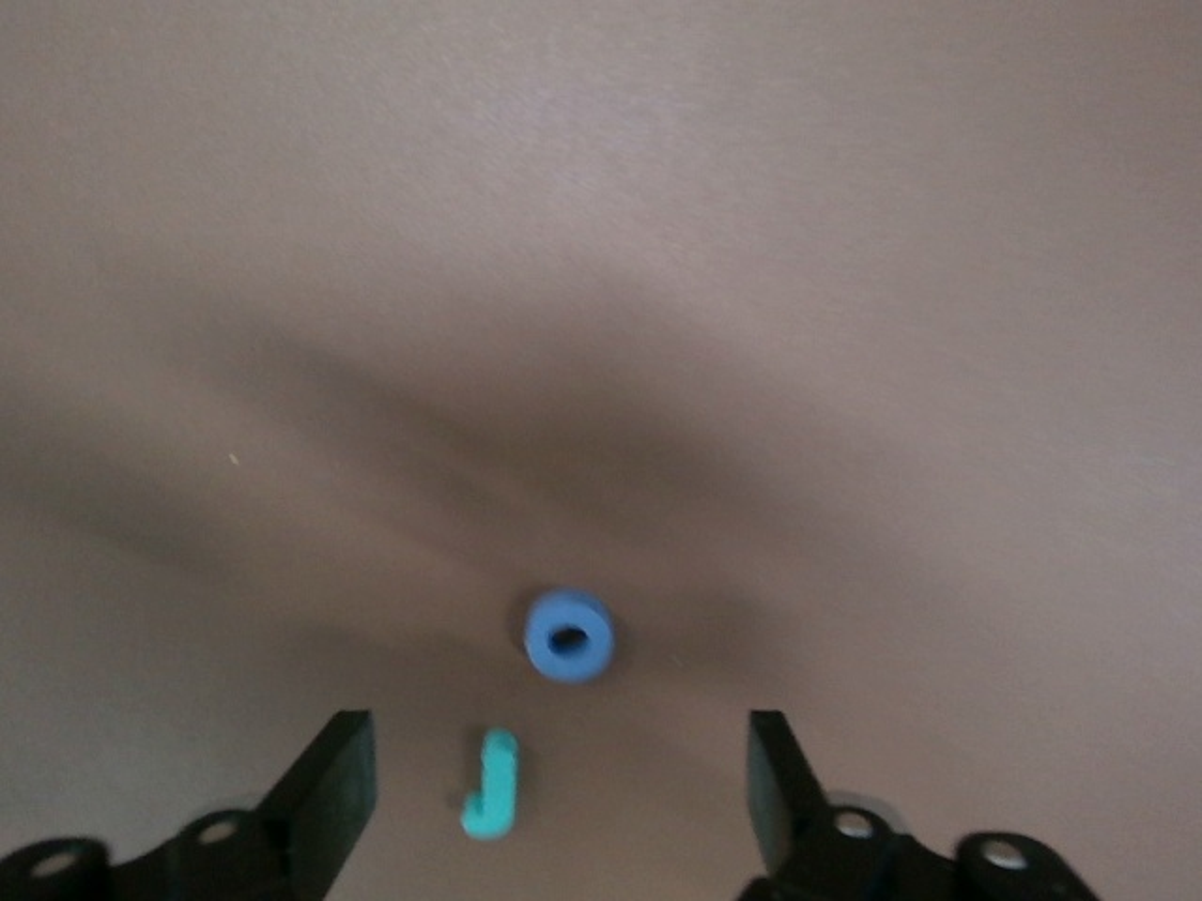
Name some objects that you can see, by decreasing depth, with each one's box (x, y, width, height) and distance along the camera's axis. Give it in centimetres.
turquoise plastic hook: [460, 728, 58, 113], 22.4 cm
blue ring: [524, 588, 90, 95], 20.8 cm

